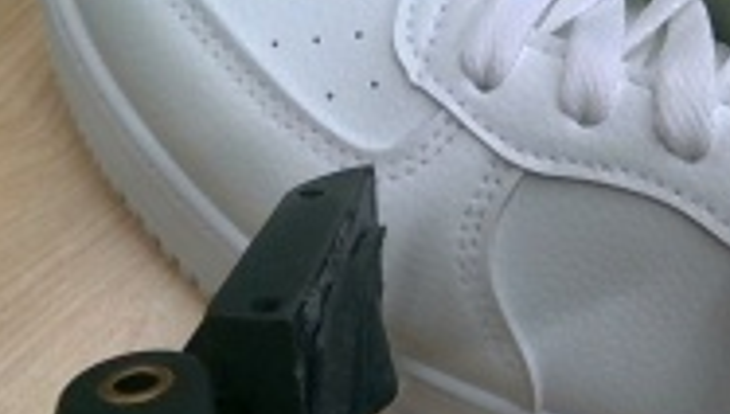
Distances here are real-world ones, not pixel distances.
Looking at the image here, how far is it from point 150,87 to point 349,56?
3.6 cm

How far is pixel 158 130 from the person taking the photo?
15.5 centimetres

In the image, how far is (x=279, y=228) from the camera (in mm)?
92

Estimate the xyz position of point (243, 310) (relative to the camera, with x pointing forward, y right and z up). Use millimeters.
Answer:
(75, -10, -9)

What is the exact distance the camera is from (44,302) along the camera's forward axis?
171mm

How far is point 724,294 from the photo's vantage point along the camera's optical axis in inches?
4.63

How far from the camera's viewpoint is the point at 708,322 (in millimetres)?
121

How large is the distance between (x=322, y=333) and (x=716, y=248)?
65 mm

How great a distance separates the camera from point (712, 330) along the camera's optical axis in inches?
4.78

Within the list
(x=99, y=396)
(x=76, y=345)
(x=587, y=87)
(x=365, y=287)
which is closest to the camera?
(x=99, y=396)

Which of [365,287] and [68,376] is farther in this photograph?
[68,376]

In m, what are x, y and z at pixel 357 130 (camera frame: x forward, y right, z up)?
(0.138, -0.001, 0.012)

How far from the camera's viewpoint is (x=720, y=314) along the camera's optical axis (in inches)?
4.71

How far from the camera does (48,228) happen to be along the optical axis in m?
0.177

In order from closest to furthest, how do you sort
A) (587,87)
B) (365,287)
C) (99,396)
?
1. (99,396)
2. (365,287)
3. (587,87)

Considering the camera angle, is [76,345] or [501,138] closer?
[501,138]

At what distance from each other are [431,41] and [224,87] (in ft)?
0.116

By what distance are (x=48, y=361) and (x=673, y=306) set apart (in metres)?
0.114

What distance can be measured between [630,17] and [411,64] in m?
0.036

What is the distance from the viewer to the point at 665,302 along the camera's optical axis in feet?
0.419

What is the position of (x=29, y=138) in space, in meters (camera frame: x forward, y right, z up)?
(0.185, -0.067, 0.014)

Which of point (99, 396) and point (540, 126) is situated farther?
point (540, 126)
